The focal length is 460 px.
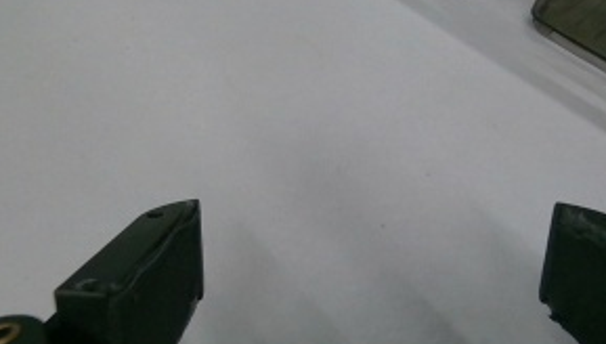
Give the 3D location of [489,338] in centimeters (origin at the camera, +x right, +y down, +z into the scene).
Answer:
(5.0, 4.4, 11.6)

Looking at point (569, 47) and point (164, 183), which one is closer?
point (164, 183)

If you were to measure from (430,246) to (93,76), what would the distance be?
0.455 feet

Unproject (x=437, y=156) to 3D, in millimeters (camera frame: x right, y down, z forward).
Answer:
(46, -5, 153)

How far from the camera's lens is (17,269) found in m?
0.131

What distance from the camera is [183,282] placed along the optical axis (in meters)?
0.083

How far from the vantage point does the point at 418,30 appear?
194mm

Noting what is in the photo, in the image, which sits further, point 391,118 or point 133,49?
point 133,49

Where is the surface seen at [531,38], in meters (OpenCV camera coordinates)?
(0.097, -0.057, 0.191)

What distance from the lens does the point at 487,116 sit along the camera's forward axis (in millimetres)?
164

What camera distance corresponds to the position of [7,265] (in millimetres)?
132

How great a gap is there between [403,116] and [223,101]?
2.60 inches

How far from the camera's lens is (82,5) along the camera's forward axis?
20.6 centimetres

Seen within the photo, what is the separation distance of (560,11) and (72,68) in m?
0.195

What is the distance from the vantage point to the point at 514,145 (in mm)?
156

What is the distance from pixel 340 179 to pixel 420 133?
35mm

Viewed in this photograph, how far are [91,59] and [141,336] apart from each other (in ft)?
0.483

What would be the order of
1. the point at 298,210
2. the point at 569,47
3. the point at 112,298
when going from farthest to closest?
the point at 569,47 → the point at 298,210 → the point at 112,298

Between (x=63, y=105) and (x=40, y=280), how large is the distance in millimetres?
69

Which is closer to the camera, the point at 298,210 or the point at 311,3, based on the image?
the point at 298,210

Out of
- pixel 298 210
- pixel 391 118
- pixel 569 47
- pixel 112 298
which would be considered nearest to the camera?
pixel 112 298

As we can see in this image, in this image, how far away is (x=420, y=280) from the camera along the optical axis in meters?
0.127

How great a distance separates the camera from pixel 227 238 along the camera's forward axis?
0.136 metres
